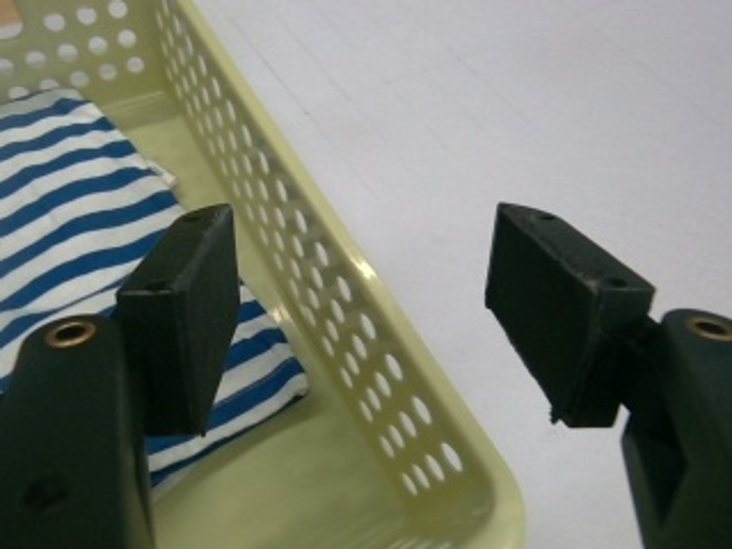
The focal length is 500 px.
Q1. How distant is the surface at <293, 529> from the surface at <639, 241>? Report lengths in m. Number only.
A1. 0.231

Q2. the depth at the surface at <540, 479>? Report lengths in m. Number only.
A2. 0.210

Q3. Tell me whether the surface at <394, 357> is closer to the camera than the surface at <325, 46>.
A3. yep

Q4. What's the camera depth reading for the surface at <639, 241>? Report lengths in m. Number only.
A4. 0.280

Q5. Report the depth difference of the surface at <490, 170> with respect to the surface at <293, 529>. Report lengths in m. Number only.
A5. 0.107

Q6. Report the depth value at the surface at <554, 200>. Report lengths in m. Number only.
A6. 0.287

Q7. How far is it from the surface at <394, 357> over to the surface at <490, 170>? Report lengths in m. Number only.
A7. 0.179

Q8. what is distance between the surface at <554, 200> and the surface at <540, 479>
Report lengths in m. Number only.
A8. 0.153

